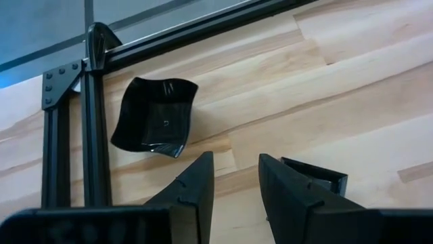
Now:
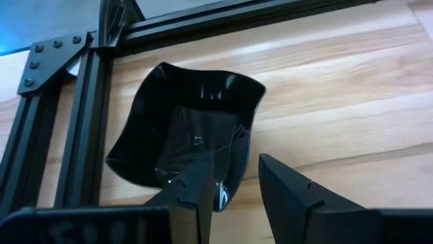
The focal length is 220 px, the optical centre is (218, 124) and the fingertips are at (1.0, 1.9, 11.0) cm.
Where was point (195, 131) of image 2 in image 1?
[164, 118]
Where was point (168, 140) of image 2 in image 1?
[148, 126]
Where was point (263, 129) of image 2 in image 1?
[206, 110]
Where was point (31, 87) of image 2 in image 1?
[50, 104]
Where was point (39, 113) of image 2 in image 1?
[59, 120]
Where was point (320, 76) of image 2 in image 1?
[239, 72]
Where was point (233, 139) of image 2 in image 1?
[186, 118]
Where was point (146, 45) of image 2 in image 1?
[124, 63]
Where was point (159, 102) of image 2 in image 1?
[138, 103]
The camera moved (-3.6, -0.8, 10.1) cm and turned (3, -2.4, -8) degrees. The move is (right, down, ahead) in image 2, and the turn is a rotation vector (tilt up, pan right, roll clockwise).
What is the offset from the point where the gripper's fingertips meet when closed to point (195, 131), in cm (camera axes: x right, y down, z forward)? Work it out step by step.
In image 1: (164, 118)
Lens distortion: small
Corrected for the turn = (164, 118) rotated by (-3, 2.4, 8) degrees = (174, 123)
Parallax in x = 174 - 195 = -21 px
Pixels from centre = 174 - 218 = -44 px
Depth = (focal length · move right - pixels from centre · move ahead) / parallax = (220 · (-3.6) - (-44) · 10.1) / (-21) = (-792 - (-444.4)) / (-21) = -347.6 / (-21) = 16.6 cm
Right of the camera = (x - centre x) · depth / focal length = (195 - 218) · 16.6 / 220 = -1.7 cm
Down from the camera = (y - centre y) · depth / focal length = (131 - 124) · 16.6 / 220 = 0.5 cm
Offset = (right, down, depth) - fingertips = (-1.7, 0.5, 16.6) - (1.0, 1.9, 11.0) = (-2.7, -1.4, 5.6) cm
Between the fingers? no
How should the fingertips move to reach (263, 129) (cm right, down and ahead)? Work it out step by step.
In image 1: (206, 110)
Lens distortion: small
Corrected for the turn = (206, 110) rotated by (-3, 2.4, 8) degrees = (216, 121)
Parallax in x = 216 - 263 = -47 px
Pixels from centre = 216 - 218 = -2 px
Depth = (focal length · move right - pixels from centre · move ahead) / parallax = (220 · (-3.6) - (-2) · 10.1) / (-47) = (-792 - (-20.2)) / (-47) = -771.8 / (-47) = 16.4 cm
Right of the camera = (x - centre x) · depth / focal length = (263 - 218) · 16.4 / 220 = 3.4 cm
Down from the camera = (y - centre y) · depth / focal length = (129 - 124) · 16.4 / 220 = 0.4 cm
Offset = (right, down, depth) - fingertips = (3.4, 0.4, 16.4) - (1.0, 1.9, 11.0) = (2.4, -1.5, 5.4) cm
Between the fingers? no
